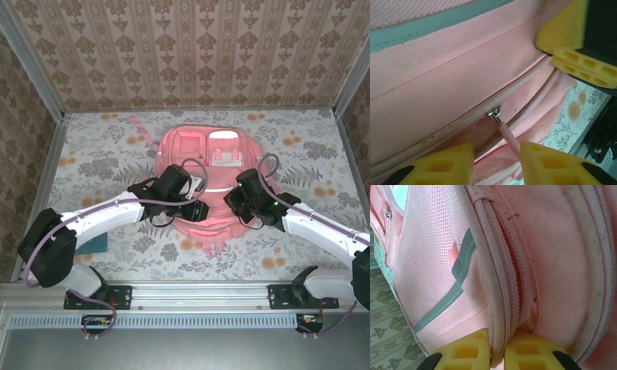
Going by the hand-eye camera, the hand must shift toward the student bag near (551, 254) up.
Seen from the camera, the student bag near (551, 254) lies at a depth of 7.0 cm.
